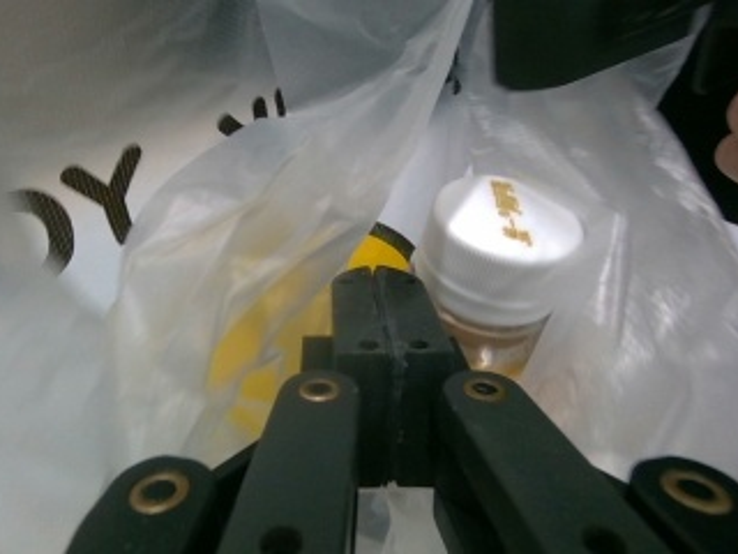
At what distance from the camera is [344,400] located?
0.229 feet

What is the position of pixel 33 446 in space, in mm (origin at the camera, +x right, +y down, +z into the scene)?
(-153, 78, 215)

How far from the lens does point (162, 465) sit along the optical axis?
0.059 metres

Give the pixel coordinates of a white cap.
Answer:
(510, 236)

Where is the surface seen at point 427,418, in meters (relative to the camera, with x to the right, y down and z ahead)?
(0.009, 0.023, 0.083)

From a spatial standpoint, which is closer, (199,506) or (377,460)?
(199,506)

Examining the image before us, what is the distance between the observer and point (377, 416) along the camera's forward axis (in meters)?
0.083

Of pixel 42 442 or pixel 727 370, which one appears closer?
pixel 42 442

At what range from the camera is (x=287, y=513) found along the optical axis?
0.164ft

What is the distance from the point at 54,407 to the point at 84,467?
0.038 m

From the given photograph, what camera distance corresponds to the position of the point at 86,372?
0.812ft

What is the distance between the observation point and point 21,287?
28.2 cm

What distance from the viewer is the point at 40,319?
0.876ft

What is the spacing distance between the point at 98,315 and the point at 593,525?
0.943 feet

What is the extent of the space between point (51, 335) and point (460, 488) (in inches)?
10.48

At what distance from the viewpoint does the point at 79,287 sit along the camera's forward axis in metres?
0.288

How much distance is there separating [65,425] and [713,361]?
0.355m

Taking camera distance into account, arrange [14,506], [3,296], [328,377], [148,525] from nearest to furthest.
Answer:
1. [148,525]
2. [328,377]
3. [14,506]
4. [3,296]
